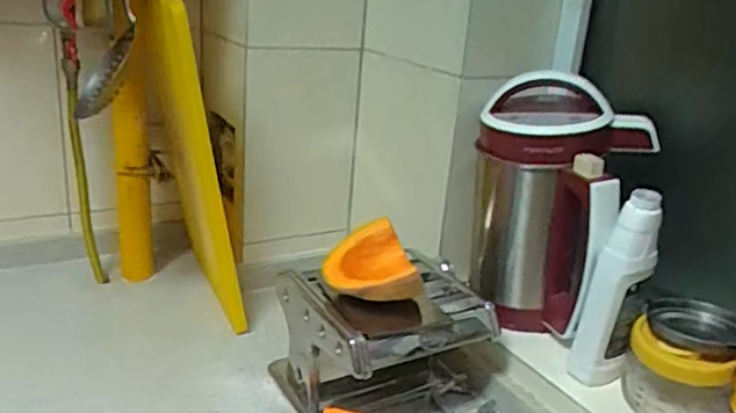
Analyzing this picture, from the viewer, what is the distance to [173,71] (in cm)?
95.7

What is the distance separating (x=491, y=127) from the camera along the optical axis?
29.91 inches

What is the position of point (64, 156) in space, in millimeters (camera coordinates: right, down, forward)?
(-513, -85, 1113)

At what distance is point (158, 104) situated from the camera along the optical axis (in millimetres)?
1107

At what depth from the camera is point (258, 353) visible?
892 mm

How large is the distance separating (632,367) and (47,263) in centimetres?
91.7

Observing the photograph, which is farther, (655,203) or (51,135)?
(51,135)

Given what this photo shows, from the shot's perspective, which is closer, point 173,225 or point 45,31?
point 45,31

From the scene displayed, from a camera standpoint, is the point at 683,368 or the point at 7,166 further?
the point at 7,166

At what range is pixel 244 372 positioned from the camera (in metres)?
0.849

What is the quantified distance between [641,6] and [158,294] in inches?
30.90

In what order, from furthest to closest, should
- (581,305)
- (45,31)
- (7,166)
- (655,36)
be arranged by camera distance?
(7,166), (45,31), (655,36), (581,305)

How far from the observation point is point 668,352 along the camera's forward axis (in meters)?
0.660

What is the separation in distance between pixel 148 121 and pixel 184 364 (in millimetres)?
494

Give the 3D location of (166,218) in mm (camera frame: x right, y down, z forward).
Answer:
(-362, 22, 1183)

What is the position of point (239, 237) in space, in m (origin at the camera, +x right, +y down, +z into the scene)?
(-0.209, 0.050, 1.074)

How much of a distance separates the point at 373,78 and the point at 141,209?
436mm

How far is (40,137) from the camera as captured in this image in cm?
110.0

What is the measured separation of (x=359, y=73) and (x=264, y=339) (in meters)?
0.433

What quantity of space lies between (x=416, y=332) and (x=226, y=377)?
0.935 ft

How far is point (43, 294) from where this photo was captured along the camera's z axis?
1.065 m

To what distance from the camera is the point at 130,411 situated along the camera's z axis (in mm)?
791

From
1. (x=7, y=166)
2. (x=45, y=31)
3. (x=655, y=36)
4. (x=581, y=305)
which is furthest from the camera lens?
(x=7, y=166)
